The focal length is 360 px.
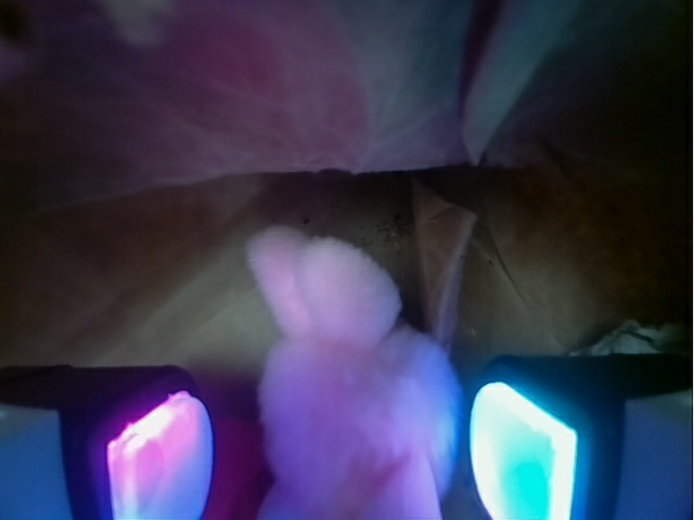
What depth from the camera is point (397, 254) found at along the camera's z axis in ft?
0.33

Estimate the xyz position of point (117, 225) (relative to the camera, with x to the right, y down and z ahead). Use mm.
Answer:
(-55, -10, 90)

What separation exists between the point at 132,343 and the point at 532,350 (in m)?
0.11

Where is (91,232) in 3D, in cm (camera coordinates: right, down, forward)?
(-6.0, -0.8, 8.7)

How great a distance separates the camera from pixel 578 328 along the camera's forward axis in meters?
0.10

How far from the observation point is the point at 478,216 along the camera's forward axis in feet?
0.33

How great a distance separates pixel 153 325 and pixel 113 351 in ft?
0.04

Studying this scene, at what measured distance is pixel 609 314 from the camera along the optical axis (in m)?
0.09

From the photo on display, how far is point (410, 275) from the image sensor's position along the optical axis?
99 millimetres

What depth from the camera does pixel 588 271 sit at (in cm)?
9.4

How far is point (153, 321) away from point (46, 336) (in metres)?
0.03

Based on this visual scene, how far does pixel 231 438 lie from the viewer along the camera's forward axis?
0.308 feet

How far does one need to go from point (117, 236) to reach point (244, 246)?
0.108 ft

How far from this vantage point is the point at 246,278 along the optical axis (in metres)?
0.10

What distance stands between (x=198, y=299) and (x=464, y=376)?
7.7cm

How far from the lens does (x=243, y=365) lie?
9.8 cm

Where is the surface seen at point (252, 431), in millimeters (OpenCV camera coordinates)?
(-21, 45, 94)
